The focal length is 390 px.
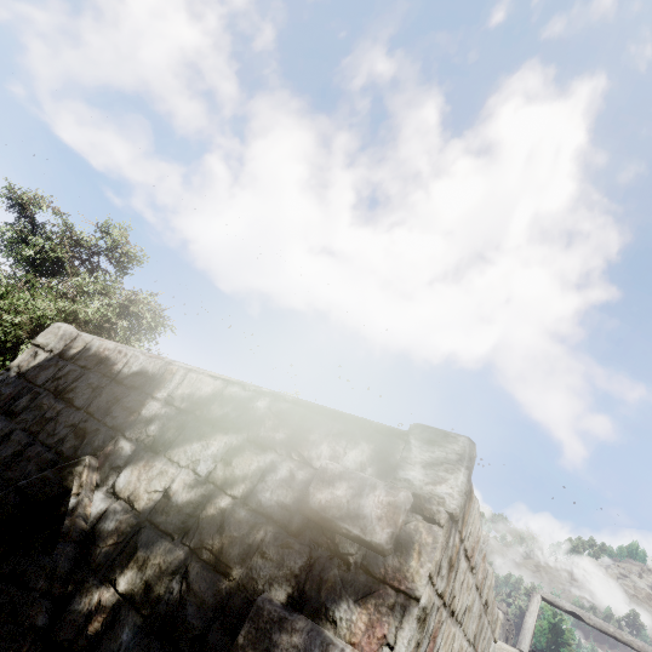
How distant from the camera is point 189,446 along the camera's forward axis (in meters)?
3.37

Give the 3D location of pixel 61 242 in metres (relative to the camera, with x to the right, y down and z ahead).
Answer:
(-6.56, -2.04, 10.05)

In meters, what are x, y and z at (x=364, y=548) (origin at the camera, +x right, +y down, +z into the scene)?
(0.24, 1.34, 2.33)

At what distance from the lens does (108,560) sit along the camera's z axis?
2.89 meters

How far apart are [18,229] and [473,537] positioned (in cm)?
1220

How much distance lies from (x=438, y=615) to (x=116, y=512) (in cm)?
250

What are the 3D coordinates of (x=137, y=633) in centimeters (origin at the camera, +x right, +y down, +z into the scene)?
(-115, 190, 247)

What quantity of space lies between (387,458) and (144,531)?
6.15ft

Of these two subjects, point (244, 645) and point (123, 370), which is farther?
point (123, 370)

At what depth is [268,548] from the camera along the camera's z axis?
2.54m

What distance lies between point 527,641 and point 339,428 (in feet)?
59.0

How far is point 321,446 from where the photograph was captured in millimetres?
2916

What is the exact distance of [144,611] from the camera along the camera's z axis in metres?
2.54

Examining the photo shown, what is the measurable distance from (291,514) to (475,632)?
3.15m

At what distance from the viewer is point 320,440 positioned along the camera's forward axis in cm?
296

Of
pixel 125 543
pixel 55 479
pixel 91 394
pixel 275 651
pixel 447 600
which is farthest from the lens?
pixel 91 394

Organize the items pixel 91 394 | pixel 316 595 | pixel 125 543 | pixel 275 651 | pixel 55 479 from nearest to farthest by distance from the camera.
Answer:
pixel 275 651
pixel 316 595
pixel 125 543
pixel 55 479
pixel 91 394

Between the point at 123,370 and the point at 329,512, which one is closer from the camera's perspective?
the point at 329,512

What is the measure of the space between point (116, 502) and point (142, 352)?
1884 mm

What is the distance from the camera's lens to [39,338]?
5.64 metres

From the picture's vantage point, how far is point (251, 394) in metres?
3.54

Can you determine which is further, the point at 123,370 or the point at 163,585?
the point at 123,370

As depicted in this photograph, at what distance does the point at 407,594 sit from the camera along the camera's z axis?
2.09m
